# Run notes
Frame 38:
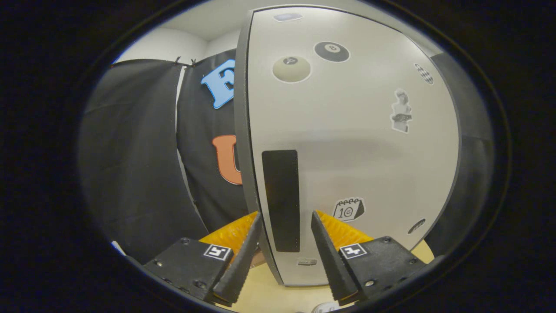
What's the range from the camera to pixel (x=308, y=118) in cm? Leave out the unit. 14.5
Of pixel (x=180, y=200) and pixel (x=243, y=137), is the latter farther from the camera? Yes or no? No
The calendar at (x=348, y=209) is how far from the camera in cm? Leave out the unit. 15.8
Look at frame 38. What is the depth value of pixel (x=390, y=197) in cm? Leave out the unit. 14.5
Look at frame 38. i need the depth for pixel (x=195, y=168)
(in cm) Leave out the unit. 73.6
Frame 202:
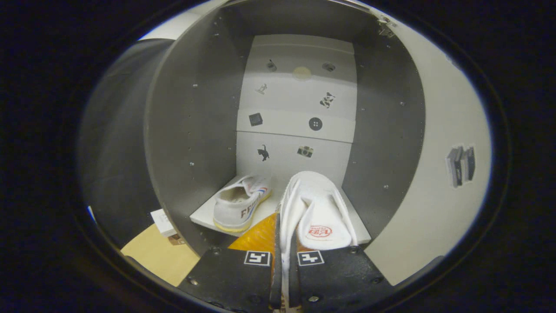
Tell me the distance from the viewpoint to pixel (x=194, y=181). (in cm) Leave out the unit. 24.0
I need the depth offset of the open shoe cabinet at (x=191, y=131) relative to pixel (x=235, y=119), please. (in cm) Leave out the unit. -16.4
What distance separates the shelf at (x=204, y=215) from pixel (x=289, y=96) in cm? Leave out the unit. 39.9
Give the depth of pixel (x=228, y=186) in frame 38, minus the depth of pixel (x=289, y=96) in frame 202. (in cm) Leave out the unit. 35.9
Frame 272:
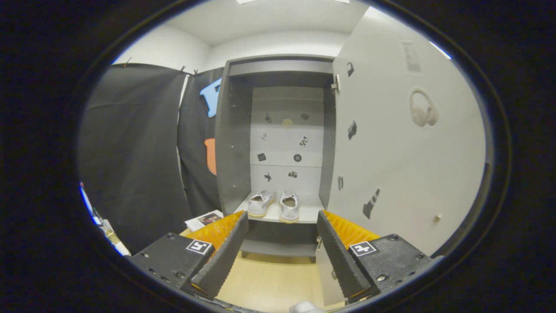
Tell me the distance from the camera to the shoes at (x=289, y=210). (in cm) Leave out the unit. 45.2
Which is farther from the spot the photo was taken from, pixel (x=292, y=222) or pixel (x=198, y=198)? pixel (x=198, y=198)
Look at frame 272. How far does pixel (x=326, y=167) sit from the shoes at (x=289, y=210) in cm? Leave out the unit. 24.4
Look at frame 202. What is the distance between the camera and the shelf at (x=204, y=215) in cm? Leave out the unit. 22.9
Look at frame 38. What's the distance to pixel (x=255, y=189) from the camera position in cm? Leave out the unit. 16.9
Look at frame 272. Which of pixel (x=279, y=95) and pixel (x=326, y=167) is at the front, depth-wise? pixel (x=326, y=167)
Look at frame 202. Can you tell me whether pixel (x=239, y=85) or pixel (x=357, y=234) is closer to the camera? pixel (x=357, y=234)
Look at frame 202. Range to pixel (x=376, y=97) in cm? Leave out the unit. 22.7
